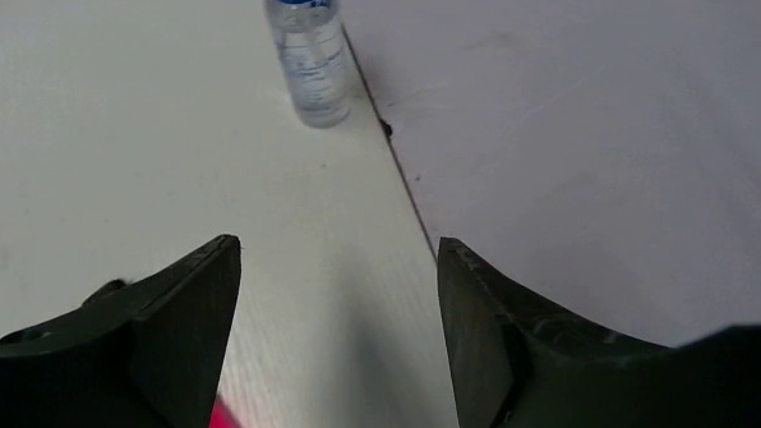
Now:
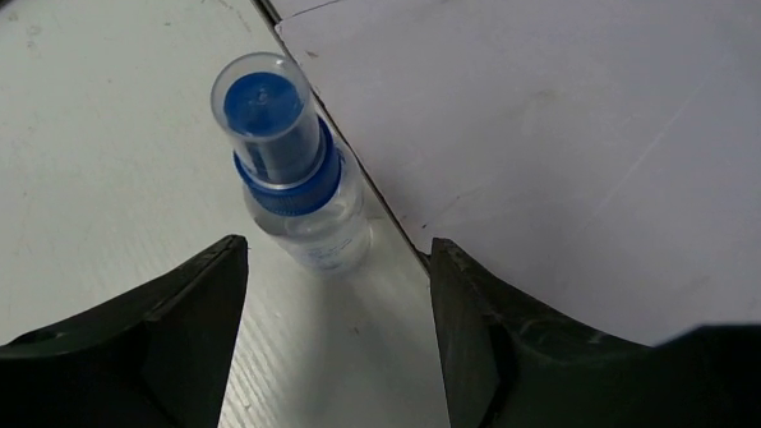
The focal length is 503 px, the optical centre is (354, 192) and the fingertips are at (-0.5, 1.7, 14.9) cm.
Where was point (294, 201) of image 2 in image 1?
out of view
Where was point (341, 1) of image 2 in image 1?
out of view
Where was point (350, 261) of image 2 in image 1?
[331, 113]
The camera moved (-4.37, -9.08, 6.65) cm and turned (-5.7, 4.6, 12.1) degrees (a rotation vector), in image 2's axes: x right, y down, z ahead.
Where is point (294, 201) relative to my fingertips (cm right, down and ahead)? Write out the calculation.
Match in image 1: out of view, so can't triangulate
Estimated depth: about 11.1 cm
Right of the camera = (x - centre x) * depth / focal length = (294 - 354) * 11.1 / 503 = -1.3 cm
Down from the camera = (y - centre y) * depth / focal length = (201 - 192) * 11.1 / 503 = 0.2 cm
From the fingertips = (right, down, depth) - fingertips = (-1.3, 0.2, 11.1) - (-0.5, 1.7, 14.9) = (-0.8, -1.5, -3.8) cm
Between the fingers? no
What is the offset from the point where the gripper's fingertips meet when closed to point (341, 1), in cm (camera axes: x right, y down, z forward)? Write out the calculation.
Match in image 1: out of view, so can't triangulate
Estimated depth: about 24.1 cm
Right of the camera = (x - centre x) * depth / focal length = (341 - 354) * 24.1 / 503 = -0.6 cm
Down from the camera = (y - centre y) * depth / focal length = (1 - 192) * 24.1 / 503 = -9.2 cm
From the fingertips = (right, down, depth) - fingertips = (-0.6, -9.2, 24.1) - (-0.5, 1.7, 14.9) = (-0.1, -10.9, 9.2) cm
Between the fingers? no
